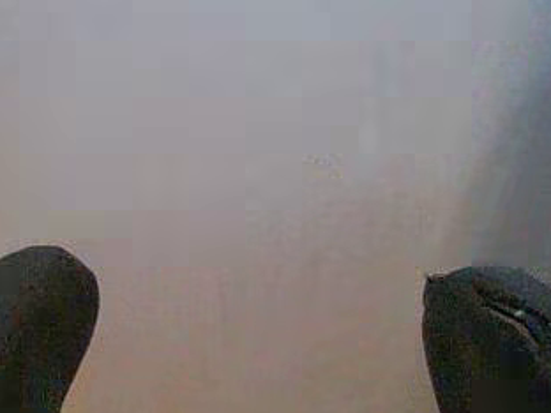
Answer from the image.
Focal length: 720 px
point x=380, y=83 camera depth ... 34.5 centimeters.
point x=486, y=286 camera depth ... 9.2 centimeters.
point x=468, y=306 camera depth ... 9.1 centimeters.
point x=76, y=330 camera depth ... 9.4 centimeters.
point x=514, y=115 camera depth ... 42.3 centimeters.
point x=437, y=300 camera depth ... 10.3 centimeters.
